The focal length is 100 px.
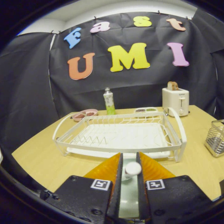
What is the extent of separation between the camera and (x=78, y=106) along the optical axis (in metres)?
0.97

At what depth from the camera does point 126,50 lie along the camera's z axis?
72.1 centimetres

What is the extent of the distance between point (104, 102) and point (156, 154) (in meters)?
0.73

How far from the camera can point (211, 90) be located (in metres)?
0.57

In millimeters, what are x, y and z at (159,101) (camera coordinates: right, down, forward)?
(398, -102, 785)

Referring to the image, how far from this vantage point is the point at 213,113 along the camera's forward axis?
615mm

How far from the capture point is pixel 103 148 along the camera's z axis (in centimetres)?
24.2

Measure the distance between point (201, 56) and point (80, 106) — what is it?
134.9 centimetres

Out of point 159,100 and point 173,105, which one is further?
point 159,100

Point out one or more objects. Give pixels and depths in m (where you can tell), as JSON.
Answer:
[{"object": "wire basket", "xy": [220, 138]}, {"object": "pink dish", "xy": [84, 115]}, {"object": "small white tray", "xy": [146, 109]}, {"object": "green bottle", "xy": [109, 102], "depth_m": 0.645}, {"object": "white toaster", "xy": [176, 100], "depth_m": 0.459}, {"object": "white spoon", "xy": [132, 169]}]

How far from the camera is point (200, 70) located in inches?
22.51

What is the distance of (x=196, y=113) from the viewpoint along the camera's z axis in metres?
0.51

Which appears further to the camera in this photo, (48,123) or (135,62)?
(48,123)

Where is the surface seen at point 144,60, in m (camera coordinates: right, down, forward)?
(0.253, -0.506, 0.717)

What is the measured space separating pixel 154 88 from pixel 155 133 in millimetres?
540

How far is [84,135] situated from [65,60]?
0.93 m

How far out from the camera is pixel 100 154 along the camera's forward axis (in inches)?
11.33

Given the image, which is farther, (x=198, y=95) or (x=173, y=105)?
(x=198, y=95)
